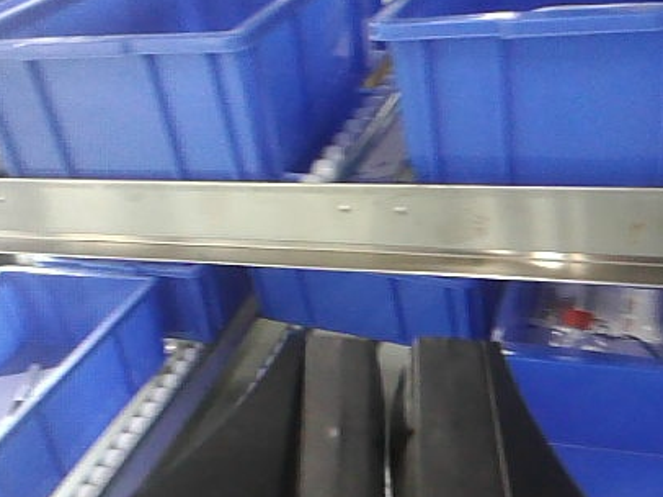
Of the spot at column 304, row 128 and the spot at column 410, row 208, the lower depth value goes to the spot at column 410, row 208.
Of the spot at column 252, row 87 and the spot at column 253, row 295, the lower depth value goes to the spot at column 252, row 87.
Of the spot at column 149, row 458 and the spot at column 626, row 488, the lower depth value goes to the spot at column 626, row 488.
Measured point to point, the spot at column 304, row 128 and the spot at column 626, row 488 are 638mm apart.
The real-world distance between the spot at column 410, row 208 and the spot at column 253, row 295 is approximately 812mm.
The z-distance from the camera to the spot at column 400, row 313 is 1353mm.
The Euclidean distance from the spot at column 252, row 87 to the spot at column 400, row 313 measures 647mm.
